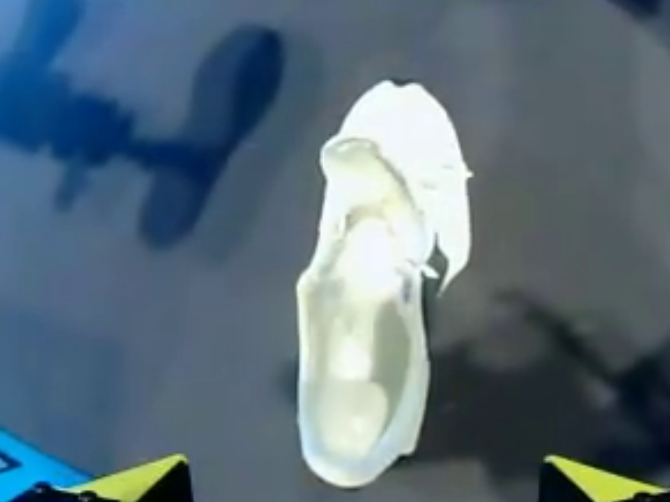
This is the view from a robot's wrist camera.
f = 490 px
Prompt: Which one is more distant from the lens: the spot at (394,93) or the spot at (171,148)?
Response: The spot at (171,148)

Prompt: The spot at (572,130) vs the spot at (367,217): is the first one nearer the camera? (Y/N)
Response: N

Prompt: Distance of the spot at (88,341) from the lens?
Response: Roughly 41.6 cm

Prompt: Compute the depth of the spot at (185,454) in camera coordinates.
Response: Roughly 38.3 cm

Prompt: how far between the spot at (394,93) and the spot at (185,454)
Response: Roughly 34.2 cm

